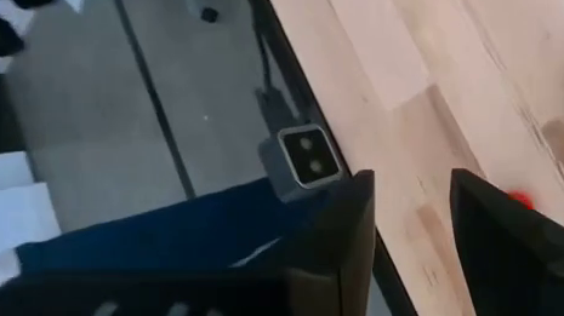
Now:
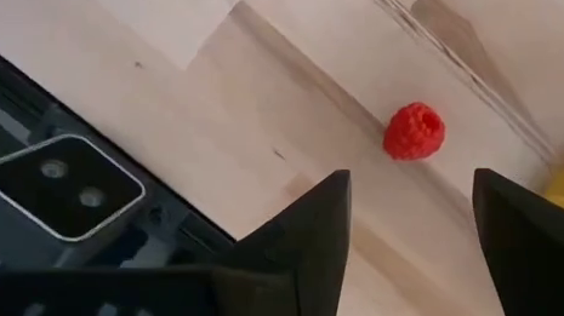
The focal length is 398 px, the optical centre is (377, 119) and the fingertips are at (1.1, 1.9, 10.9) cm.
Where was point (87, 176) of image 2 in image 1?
[317, 152]
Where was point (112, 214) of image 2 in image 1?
[321, 180]
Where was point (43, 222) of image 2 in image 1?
[293, 170]
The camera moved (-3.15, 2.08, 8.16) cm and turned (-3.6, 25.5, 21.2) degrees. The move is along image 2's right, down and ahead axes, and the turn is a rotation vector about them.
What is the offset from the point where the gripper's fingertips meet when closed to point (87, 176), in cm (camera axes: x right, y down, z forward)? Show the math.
Match in image 1: (317, 152)
Lens distortion: too large to triangulate
Estimated depth ≈ 16.4 cm
Right of the camera ≈ -12.1 cm
Down from the camera ≈ 2.4 cm
Offset = (right, down, depth) − fingertips = (-12.1, 2.4, 16.4) − (1.1, 1.9, 10.9) = (-13.2, 0.5, 5.5) cm
Would the fingertips close on that exact spot? no
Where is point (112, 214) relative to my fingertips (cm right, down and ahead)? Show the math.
Match in image 1: (321, 180)
Lens distortion: small, but the parallax is too slight for a reliable depth
Estimated depth ≈ 15.8 cm
Right of the camera ≈ -10.7 cm
Down from the camera ≈ 3.9 cm
Offset = (right, down, depth) − fingertips = (-10.7, 3.9, 15.8) − (1.1, 1.9, 10.9) = (-11.8, 2.0, 4.9) cm
Would the fingertips close on that exact spot? no
